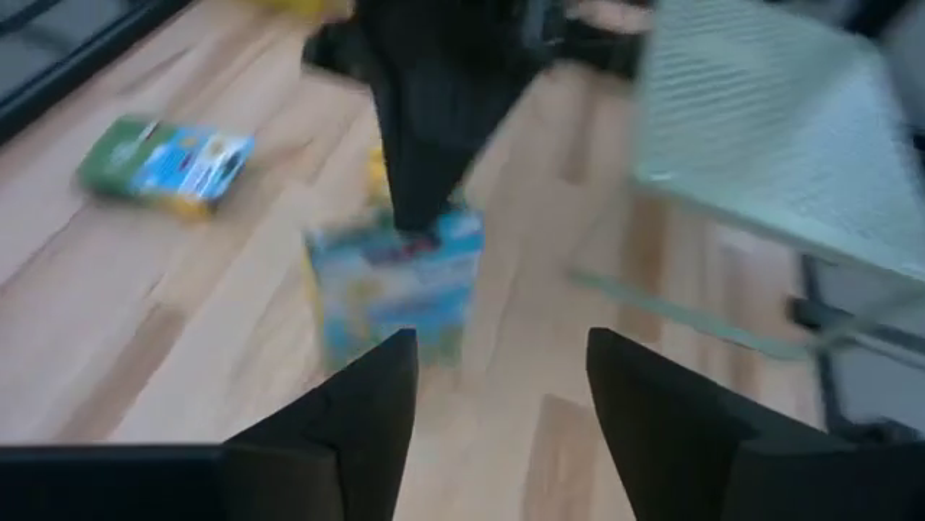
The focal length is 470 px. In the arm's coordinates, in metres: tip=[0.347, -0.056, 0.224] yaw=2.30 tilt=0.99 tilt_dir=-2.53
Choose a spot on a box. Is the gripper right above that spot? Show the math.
Box: pixel (396, 287)
Spot straight below the gripper: (420, 511)
Offset right in the picture ≈ -0.028 m
Offset up in the picture ≈ 0.065 m
Picture right, in the arm's axes = (cos(yaw), sin(yaw)) = (cos(2.30), sin(2.30)) = (-0.666, 0.746)
Picture up, in the arm's axes = (-sin(yaw), cos(yaw)) = (-0.746, -0.666)
Move = offset right × picture right + offset up × picture up = -0.028 × (-0.666, 0.746) + 0.065 × (-0.746, -0.666) = (-0.030, -0.064) m
Target = tip + move = (0.347, -0.056) + (-0.030, -0.064) = (0.317, -0.120) m
Distance to move = √((-0.030)² + (-0.064)²) = 0.071 m
Lined up (within 0.02 m)? 0.071 ≥ 0.02, so no
